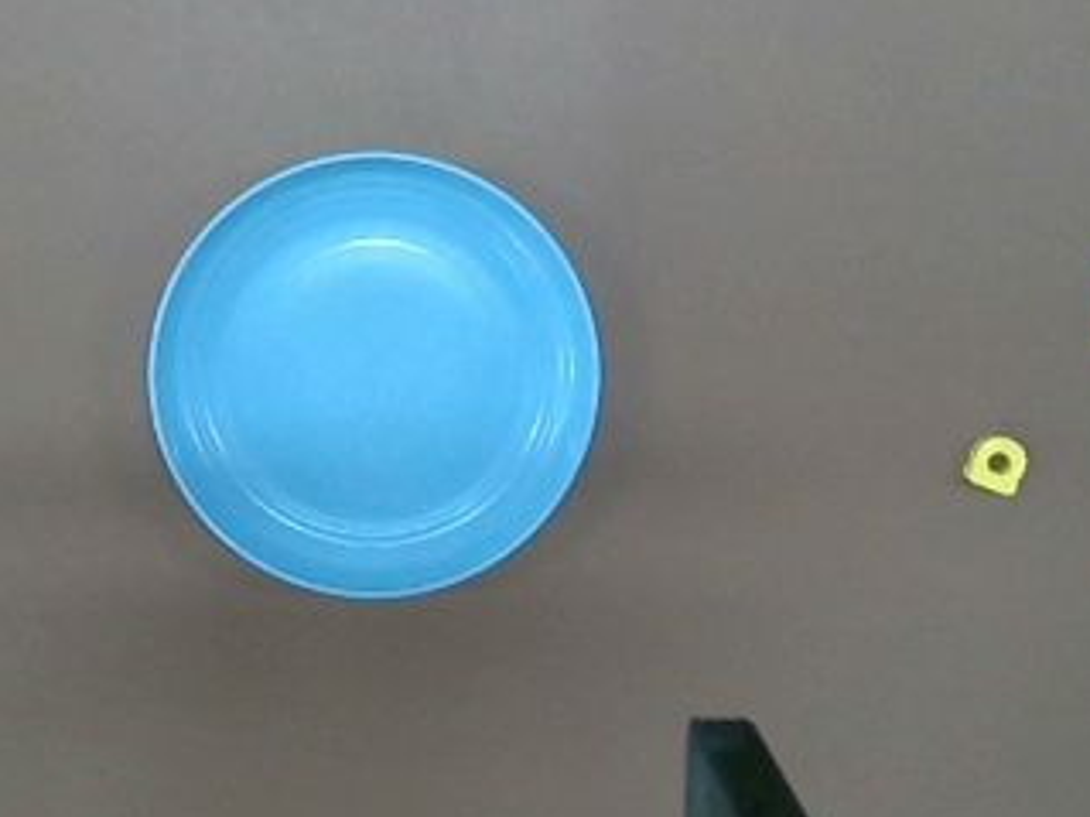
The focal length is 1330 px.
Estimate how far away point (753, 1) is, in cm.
59.8
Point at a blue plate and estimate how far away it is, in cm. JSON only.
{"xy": [374, 374], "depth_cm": 59.7}
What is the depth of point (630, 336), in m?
0.606
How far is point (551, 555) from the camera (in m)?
0.612
